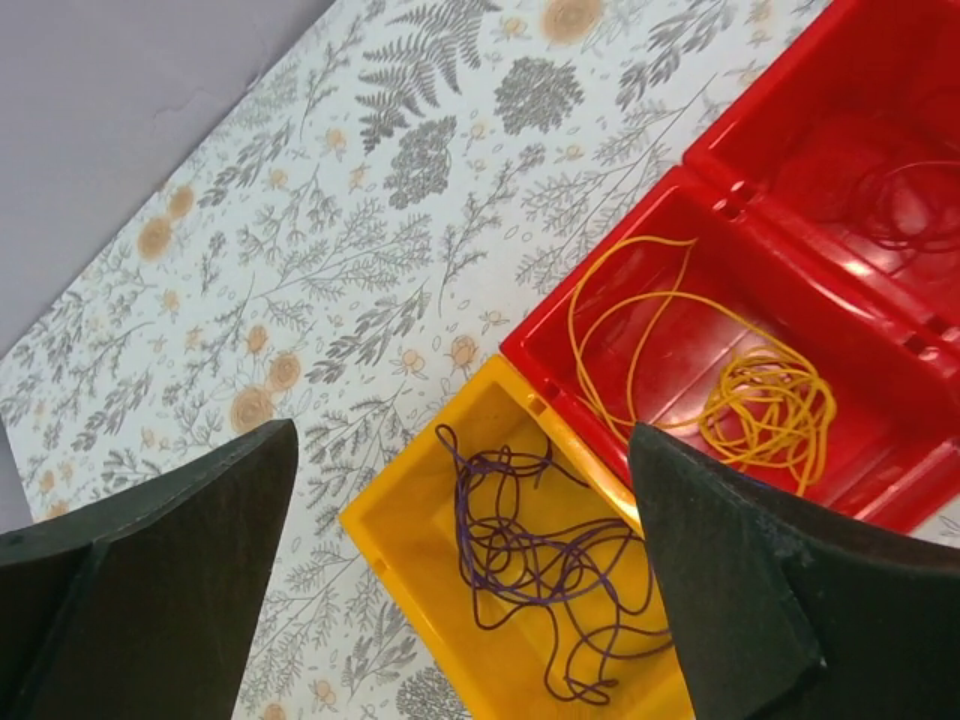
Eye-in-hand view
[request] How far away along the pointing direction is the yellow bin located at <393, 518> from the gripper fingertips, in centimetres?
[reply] Close to 5.6 cm.
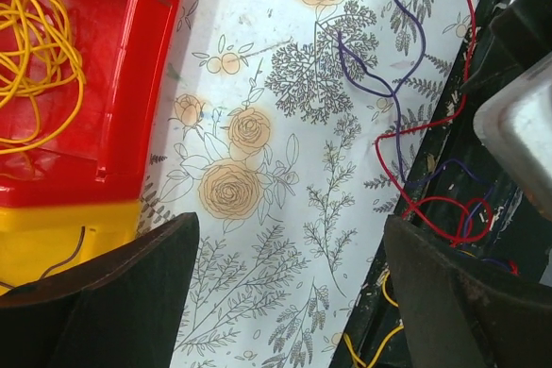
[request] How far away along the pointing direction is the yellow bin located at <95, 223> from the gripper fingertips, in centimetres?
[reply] Close to 1.8 cm.
